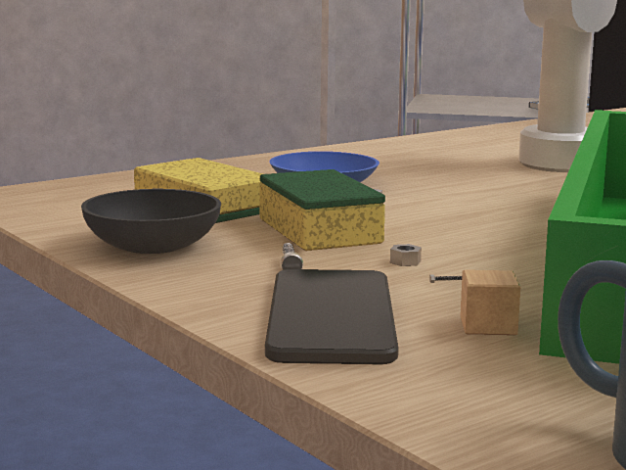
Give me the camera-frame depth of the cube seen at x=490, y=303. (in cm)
63.0
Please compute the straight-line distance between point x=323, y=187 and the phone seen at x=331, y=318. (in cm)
21.3
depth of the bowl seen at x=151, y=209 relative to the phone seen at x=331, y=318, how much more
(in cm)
20.9
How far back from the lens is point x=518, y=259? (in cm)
78.3
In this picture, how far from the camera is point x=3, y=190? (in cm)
97.3
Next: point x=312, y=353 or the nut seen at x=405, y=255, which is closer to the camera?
point x=312, y=353
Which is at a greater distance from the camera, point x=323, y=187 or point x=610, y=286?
point x=323, y=187
